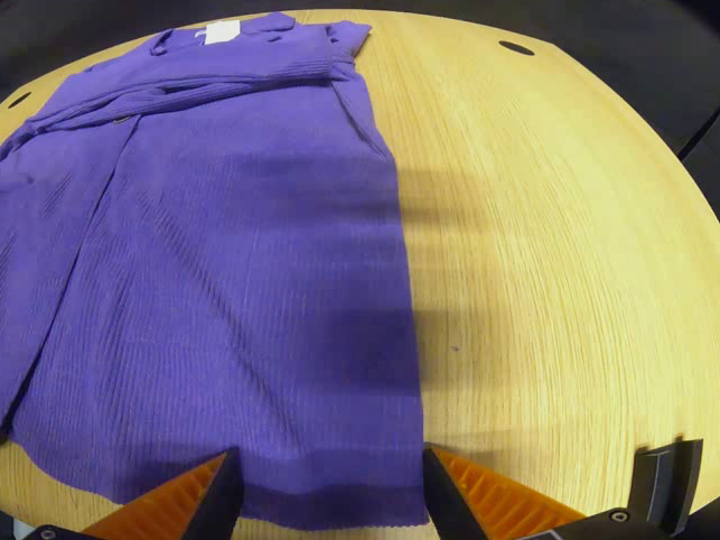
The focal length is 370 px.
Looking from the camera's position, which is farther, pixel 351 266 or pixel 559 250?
pixel 559 250

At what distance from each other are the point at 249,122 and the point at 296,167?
64 mm

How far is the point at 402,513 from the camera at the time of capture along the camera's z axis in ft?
0.373

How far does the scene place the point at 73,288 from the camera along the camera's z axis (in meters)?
0.145

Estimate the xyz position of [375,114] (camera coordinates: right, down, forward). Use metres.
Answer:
(0.014, -0.129, 0.240)

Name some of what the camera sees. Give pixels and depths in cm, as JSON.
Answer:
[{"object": "garment", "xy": [203, 282], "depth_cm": 15.3}]

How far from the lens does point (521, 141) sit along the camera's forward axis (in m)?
0.241

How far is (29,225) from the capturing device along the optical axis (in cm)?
16.3

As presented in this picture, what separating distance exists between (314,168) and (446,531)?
0.669 feet

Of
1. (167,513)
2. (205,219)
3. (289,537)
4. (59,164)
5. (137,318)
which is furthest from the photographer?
(59,164)

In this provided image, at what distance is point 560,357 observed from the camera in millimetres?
152

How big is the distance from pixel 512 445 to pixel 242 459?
116 mm

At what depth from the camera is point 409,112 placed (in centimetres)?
24.6

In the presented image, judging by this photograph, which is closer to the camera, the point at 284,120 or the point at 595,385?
the point at 595,385

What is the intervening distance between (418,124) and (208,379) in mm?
225

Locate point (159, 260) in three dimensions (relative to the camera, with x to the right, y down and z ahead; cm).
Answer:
(-9.7, -0.9, 15.7)

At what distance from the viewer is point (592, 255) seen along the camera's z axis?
0.616ft

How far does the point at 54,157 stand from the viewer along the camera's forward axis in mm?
202
